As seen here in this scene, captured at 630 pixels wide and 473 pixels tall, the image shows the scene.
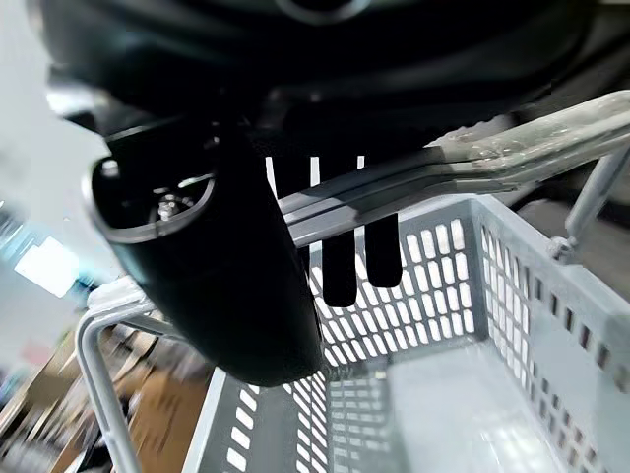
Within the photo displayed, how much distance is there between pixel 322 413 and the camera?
370 millimetres

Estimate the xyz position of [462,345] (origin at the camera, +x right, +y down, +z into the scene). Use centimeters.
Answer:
(18.3, 12.4, 36.7)

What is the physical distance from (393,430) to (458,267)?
20.3 centimetres

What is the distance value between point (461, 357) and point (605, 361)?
206 mm

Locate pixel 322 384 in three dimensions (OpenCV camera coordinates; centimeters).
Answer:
(1.1, 18.5, 39.3)

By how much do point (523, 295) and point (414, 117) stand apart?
24.1cm

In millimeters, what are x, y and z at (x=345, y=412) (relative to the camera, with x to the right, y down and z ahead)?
(40, 213, 378)

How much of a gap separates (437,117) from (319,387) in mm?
385

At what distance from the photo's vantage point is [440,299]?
343 millimetres

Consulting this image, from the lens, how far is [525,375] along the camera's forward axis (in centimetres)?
28.9

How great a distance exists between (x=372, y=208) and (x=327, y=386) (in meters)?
0.354

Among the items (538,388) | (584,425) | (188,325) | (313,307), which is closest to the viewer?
(188,325)

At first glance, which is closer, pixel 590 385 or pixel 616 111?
pixel 616 111

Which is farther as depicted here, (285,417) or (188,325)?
(285,417)

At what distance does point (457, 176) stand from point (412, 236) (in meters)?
0.222

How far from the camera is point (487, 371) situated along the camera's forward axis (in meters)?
0.335

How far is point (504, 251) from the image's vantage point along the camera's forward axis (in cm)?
24.4

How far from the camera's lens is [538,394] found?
0.872 ft

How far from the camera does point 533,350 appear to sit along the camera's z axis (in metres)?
0.252

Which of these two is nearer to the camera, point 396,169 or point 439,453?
point 396,169

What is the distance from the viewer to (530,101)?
0.062 meters

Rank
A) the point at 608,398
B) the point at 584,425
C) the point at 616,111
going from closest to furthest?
the point at 616,111
the point at 608,398
the point at 584,425

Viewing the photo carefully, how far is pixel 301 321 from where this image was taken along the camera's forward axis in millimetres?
79
